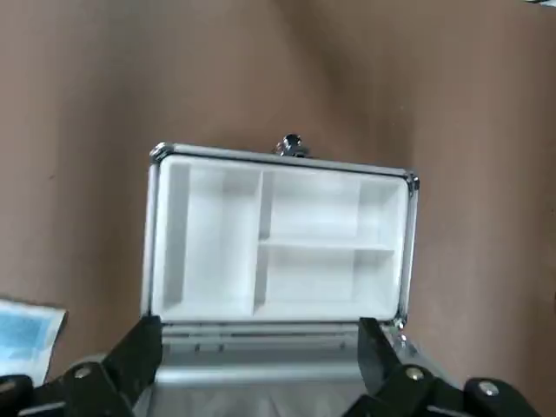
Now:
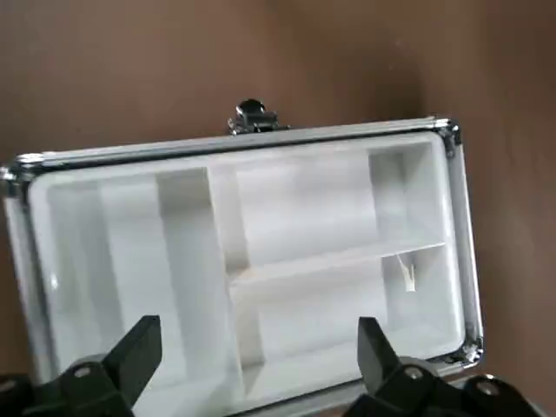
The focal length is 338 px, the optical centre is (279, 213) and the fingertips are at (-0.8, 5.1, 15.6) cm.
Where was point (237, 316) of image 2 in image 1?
[258, 267]
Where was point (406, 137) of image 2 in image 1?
[385, 178]
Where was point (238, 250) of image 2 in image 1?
[265, 225]
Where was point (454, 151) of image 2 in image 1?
[413, 193]
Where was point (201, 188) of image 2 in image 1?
[251, 182]
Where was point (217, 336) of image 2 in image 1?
[240, 277]
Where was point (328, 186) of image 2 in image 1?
[331, 198]
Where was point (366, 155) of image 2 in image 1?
[359, 184]
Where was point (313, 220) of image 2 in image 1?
[317, 217]
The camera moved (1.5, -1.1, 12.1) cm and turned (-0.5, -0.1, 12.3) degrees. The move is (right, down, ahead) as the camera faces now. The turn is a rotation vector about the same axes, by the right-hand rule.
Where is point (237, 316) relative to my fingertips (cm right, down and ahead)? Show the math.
Match in image 1: (258, 267)
Lens distortion: small
Corrected for the turn = (258, 267) rotated by (0.5, 0.1, -12.3) degrees = (270, 267)
Shift in y = 267 - 316 = -49 px
Pixels from centre = 267 - 213 = 54 px
Depth = (focal length * move down - pixels from centre * move ahead) / shift = (338 * (-1.1) - 54 * 12.1) / (-49) = (-371.8 - 653.4) / (-49) = -1025.2 / (-49) = 20.9 cm
Right of the camera = (x - centre x) * depth / focal length = (237 - 279) * 20.9 / 338 = -2.6 cm
Down from the camera = (y - centre y) * depth / focal length = (316 - 213) * 20.9 / 338 = 6.4 cm
From the fingertips = (right, down, depth) - fingertips = (-2.6, 6.4, 20.9) - (-0.8, 5.1, 15.6) = (-1.8, 1.3, 5.3) cm
Between the fingers? no
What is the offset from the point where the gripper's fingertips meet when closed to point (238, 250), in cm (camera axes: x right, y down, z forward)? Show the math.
Match in image 1: (265, 225)
Lens distortion: small
Corrected for the turn = (265, 225) rotated by (0.5, 0.1, -12.3) degrees = (268, 225)
Shift in x = 268 - 238 = 30 px
Pixels from centre = 268 - 279 = -11 px
Depth = (focal length * move right - pixels from centre * move ahead) / shift = (338 * 1.5 - (-11) * 12.1) / 30 = (507 - (-133.1)) / 30 = 640.1 / 30 = 21.3 cm
Right of the camera = (x - centre x) * depth / focal length = (238 - 279) * 21.3 / 338 = -2.6 cm
Down from the camera = (y - centre y) * depth / focal length = (250 - 213) * 21.3 / 338 = 2.3 cm
From the fingertips = (right, down, depth) - fingertips = (-2.6, 2.3, 21.3) - (-0.8, 5.1, 15.6) = (-1.8, -2.8, 5.7) cm
Between the fingers? no
